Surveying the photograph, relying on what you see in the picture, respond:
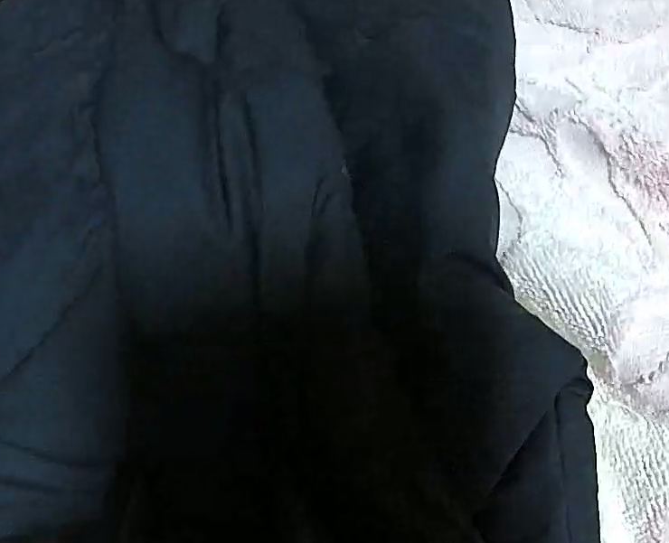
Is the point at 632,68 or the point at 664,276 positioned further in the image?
the point at 632,68

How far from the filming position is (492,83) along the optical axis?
13.8 cm

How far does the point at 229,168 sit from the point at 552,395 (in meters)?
0.08

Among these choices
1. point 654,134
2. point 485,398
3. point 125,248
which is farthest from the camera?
point 654,134

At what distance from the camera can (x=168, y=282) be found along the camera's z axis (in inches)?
4.49

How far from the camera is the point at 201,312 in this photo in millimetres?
113

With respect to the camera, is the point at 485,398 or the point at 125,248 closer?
the point at 485,398

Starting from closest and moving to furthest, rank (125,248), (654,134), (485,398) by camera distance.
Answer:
(485,398)
(125,248)
(654,134)

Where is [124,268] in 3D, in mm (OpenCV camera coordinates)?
(-46, -1, 116)

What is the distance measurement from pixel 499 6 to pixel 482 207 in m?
0.09

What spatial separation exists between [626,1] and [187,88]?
181 mm

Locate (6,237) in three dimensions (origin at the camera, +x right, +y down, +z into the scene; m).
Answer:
(-0.082, -0.010, 0.123)

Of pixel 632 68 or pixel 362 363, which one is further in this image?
pixel 632 68

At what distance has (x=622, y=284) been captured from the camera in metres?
0.13

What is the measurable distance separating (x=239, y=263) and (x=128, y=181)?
1.45 inches

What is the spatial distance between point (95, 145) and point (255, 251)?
6.2cm

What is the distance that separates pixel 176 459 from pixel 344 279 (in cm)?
5.1

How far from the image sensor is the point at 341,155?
126 millimetres

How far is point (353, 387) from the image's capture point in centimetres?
10.2

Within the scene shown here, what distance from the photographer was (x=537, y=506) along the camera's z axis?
0.284 feet

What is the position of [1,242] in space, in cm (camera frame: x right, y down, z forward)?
(-8.3, -0.9, 12.2)

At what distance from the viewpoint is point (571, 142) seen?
0.16 metres

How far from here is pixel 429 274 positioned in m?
0.11
